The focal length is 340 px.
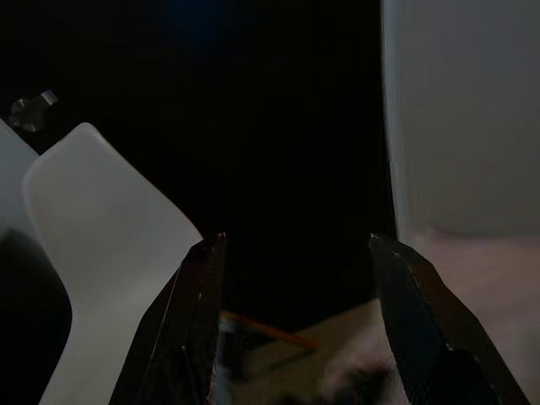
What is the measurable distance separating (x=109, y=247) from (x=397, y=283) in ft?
2.588

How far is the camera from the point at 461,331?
0.230 feet

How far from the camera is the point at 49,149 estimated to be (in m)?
0.743

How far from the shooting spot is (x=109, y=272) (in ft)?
2.551

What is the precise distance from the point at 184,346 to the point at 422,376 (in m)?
0.052

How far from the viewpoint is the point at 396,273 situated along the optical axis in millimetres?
90

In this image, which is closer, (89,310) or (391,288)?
(391,288)

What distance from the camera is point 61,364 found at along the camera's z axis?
0.775 meters

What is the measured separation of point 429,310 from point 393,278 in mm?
18

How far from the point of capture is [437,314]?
0.240ft

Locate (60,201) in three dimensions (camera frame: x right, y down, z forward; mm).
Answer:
(-479, 6, 775)

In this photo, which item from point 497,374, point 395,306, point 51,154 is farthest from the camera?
point 51,154

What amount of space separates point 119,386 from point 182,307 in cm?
1.9

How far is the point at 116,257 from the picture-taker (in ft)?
2.508

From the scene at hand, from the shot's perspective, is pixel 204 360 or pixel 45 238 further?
pixel 45 238

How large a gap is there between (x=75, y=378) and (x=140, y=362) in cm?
87.7

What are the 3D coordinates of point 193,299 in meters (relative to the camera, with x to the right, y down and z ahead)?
(-0.018, 0.023, 0.078)

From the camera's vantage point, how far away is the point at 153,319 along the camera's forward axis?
0.074m

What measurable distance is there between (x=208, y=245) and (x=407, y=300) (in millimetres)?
54

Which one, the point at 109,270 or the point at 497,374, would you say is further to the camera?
the point at 109,270

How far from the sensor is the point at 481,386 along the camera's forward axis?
2.56 inches

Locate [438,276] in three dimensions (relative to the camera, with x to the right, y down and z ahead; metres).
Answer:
(0.042, 0.019, 0.085)

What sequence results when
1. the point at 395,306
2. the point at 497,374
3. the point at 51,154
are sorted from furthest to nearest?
1. the point at 51,154
2. the point at 395,306
3. the point at 497,374
